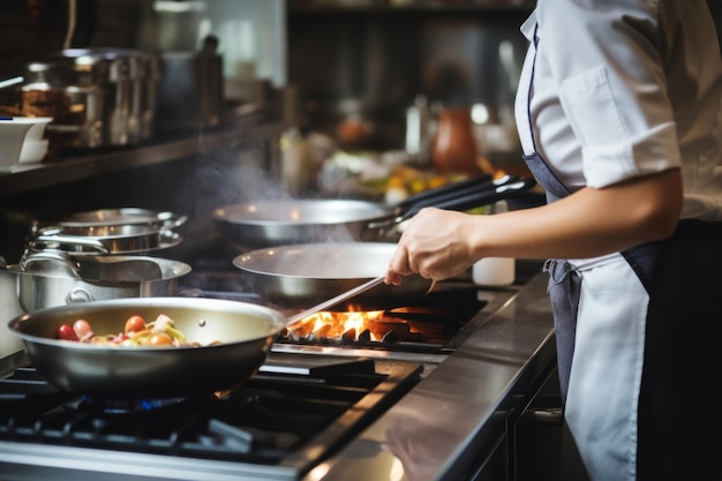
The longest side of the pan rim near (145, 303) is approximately 0.3 meters.
